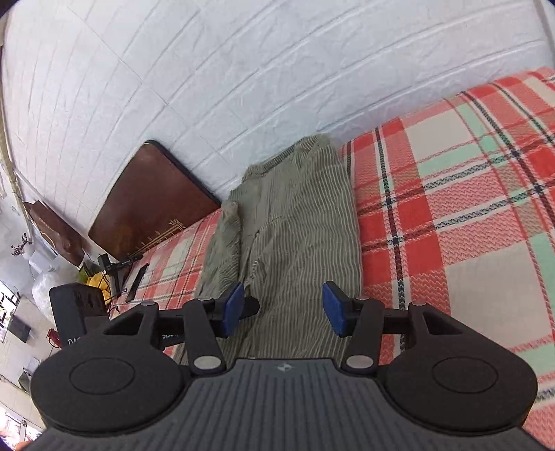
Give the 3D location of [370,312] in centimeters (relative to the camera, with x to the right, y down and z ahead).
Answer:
(3.1, 3.1, 8.6)

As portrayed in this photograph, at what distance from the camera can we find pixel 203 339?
68 millimetres

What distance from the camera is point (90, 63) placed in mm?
372

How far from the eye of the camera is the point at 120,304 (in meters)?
0.76

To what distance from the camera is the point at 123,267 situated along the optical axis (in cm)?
89.0

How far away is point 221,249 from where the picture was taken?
15.66 inches

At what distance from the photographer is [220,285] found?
34.0 cm

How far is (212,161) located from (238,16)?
12.34 inches

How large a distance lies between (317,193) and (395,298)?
0.574 feet

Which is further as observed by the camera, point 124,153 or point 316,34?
point 124,153

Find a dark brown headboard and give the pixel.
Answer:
[150,200]

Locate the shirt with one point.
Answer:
(299, 222)

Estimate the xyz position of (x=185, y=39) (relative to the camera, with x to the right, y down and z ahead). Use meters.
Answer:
(-0.168, -0.319, 0.338)

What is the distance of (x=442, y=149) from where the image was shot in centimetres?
24.4

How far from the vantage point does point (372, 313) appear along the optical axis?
0.09 m

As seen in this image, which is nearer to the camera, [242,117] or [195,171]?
[242,117]

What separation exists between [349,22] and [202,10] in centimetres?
23.3

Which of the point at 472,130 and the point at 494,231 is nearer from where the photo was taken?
the point at 494,231

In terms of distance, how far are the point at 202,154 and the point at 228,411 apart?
55.2 cm
